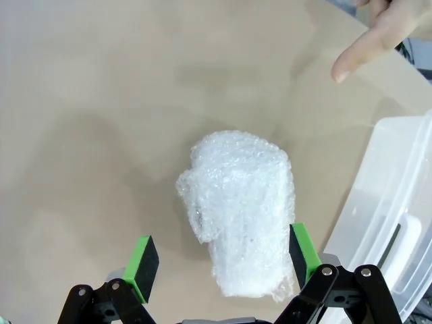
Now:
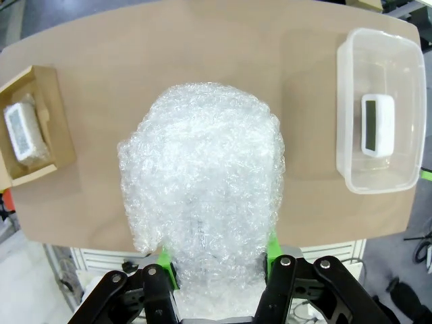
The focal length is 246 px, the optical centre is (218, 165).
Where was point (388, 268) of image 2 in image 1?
out of view
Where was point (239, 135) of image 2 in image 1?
moved
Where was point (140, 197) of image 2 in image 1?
moved
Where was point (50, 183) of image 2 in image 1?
out of view
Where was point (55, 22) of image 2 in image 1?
out of view
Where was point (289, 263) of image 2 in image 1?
on the gripper
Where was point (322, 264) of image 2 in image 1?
on the gripper
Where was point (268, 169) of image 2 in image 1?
moved
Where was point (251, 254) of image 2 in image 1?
moved
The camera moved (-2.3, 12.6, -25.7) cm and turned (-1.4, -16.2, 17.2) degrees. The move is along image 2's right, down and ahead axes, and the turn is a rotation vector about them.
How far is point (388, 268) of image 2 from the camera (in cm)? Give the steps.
Same point in image 1: out of view, so can't triangulate
Estimated depth: about 169.6 cm
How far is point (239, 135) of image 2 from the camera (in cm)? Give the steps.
Same point in image 1: it moved, so can't triangulate
Estimated depth: about 11.4 cm
